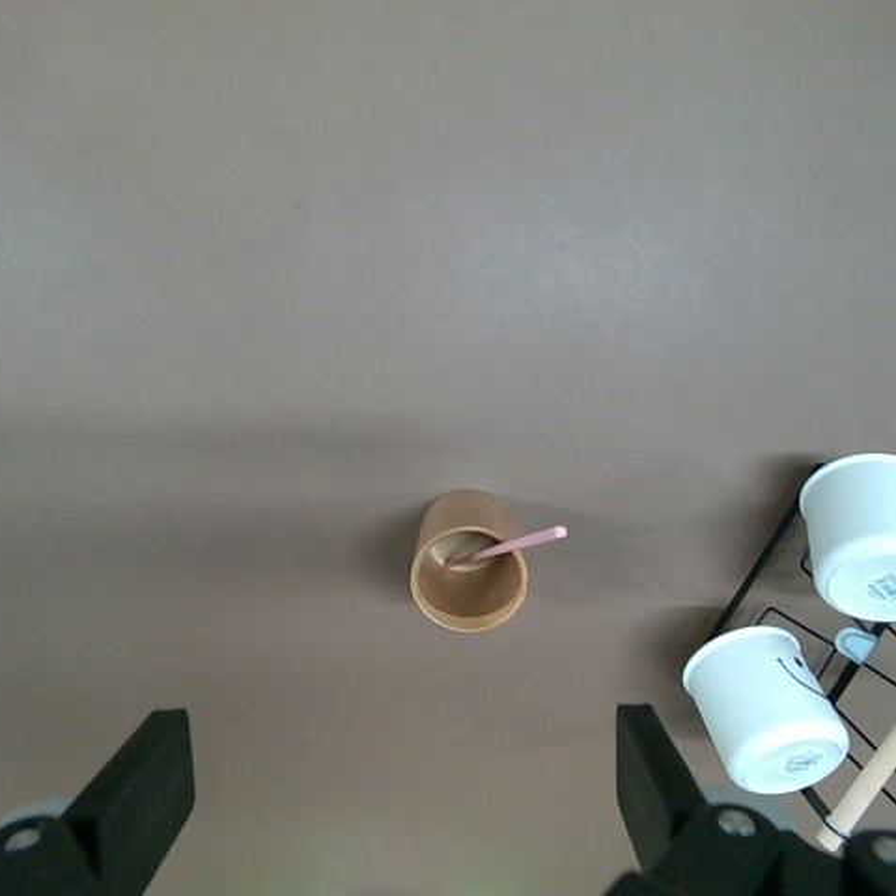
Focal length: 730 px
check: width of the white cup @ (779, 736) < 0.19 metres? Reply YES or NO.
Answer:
YES
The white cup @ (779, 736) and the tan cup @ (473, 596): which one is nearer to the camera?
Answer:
white cup
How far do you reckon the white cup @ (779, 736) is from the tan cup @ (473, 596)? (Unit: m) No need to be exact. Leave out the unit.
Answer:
0.23
